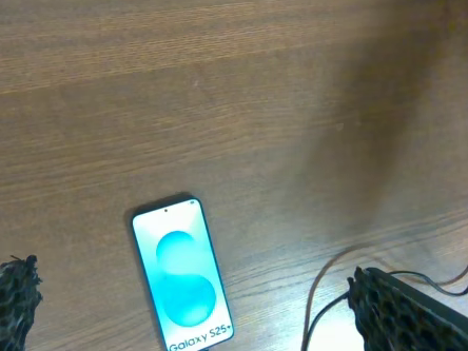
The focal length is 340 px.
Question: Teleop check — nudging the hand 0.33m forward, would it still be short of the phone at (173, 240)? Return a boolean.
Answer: false

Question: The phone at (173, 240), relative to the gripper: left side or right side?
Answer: left

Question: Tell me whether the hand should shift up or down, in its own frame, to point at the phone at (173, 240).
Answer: down

